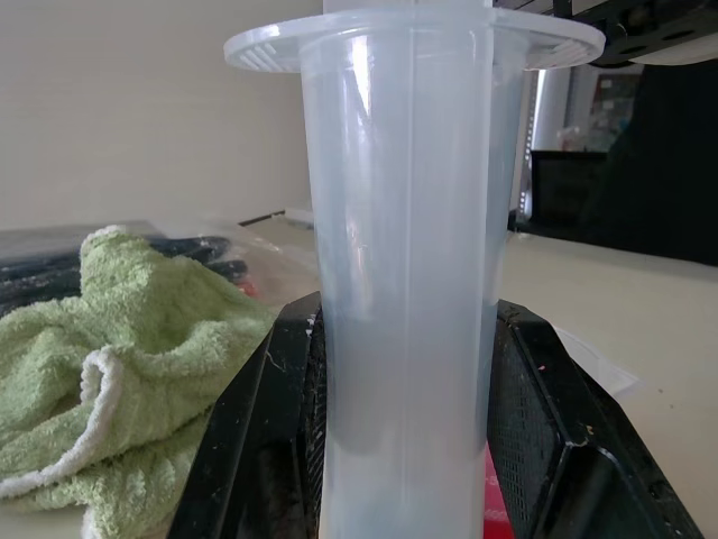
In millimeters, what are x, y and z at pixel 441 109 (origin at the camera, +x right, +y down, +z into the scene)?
(12, -24, 65)

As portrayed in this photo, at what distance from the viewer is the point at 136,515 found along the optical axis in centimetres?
21.1

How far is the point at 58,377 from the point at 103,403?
8.8cm

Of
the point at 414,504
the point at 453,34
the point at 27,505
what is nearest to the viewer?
the point at 453,34

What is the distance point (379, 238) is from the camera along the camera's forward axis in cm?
7.1

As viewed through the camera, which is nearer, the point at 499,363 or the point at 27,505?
the point at 499,363

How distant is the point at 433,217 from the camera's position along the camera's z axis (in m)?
0.069

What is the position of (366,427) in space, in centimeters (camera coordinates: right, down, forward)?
(0.2, 2.9, 8.3)

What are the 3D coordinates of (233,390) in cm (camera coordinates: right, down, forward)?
(-1.8, 1.7, 6.5)

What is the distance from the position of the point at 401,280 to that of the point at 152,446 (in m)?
0.233

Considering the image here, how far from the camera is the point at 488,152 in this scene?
68 mm

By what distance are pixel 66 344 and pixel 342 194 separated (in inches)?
11.99

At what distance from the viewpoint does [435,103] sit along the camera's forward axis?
6.5cm

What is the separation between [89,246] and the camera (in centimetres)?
34.0

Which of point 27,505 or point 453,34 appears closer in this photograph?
point 453,34

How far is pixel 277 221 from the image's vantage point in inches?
31.43

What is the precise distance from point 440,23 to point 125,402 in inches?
9.37

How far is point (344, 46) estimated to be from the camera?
0.066m

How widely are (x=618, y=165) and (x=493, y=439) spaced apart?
0.863 meters

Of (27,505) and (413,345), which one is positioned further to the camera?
(27,505)

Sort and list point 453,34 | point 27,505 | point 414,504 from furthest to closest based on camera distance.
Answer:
point 27,505
point 414,504
point 453,34

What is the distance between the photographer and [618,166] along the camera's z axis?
78.9 centimetres
